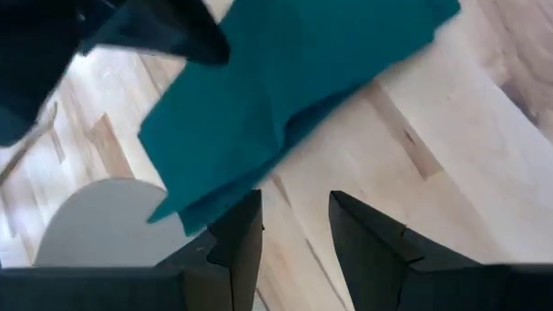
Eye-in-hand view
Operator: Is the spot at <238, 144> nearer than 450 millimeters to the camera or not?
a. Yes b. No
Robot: a.
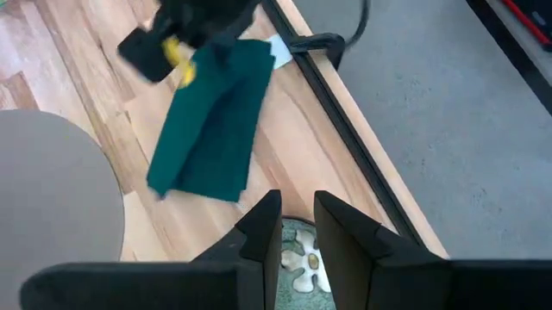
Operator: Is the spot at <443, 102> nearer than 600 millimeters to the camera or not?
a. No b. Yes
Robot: a.
